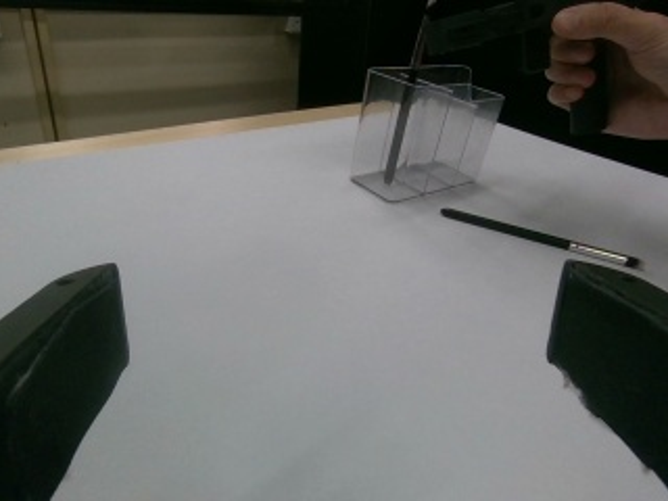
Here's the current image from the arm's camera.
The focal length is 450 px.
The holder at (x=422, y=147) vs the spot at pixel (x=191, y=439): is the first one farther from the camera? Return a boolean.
True
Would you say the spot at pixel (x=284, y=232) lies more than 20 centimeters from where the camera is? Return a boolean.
True
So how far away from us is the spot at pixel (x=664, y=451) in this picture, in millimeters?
72 millimeters from the camera.
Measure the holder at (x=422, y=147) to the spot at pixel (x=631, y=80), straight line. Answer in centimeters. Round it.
It's about 16 centimeters.
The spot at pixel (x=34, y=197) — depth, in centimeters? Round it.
About 32 centimeters from the camera.
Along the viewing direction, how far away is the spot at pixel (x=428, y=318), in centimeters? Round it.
Depth: 28 centimeters.
